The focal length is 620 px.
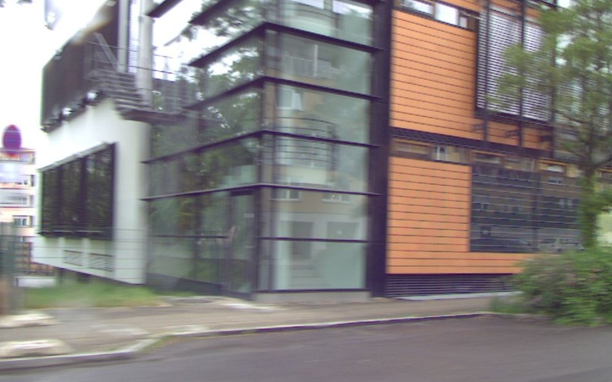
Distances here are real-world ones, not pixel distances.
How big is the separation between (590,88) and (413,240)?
5.08 metres

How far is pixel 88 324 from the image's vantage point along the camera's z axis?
377 inches

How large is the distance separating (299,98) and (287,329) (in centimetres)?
824

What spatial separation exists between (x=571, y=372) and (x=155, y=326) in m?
5.88

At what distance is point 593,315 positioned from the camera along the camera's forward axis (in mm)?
11941

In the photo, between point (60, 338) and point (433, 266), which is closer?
point (60, 338)

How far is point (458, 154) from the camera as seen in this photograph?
16.8 metres

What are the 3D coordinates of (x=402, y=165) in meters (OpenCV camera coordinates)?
(2.26, -0.56, 15.04)

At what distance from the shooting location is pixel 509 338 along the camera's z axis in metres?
9.61

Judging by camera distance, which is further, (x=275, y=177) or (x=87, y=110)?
(x=87, y=110)

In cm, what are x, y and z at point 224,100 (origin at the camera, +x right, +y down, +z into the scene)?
(-210, -225, 1604)

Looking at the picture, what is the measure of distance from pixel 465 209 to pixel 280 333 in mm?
8005

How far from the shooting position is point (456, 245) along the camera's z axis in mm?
16046

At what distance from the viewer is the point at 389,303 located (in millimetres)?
13239

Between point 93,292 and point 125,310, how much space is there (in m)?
1.19

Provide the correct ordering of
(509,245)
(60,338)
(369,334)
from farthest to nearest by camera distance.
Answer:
(509,245) → (369,334) → (60,338)

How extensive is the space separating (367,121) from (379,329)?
28.0 feet

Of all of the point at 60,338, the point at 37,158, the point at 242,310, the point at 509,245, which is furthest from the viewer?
the point at 509,245

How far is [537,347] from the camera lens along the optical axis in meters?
8.99

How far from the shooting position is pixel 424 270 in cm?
1533

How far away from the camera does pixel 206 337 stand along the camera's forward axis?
9114 millimetres

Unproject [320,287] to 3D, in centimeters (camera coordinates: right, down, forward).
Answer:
(31, 202, 1347)

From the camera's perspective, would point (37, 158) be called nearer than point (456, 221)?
Yes
